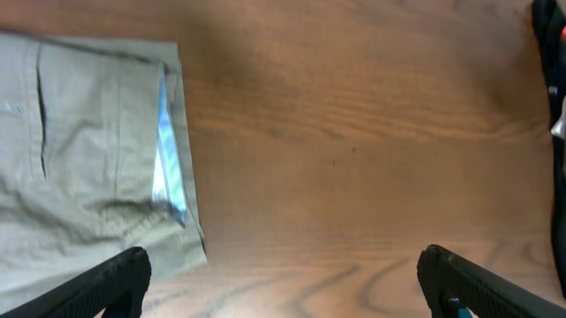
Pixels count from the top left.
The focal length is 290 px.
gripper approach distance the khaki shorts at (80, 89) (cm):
21
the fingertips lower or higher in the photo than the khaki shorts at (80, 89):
lower
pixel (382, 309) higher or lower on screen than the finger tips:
lower
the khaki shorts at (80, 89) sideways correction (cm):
left: 20
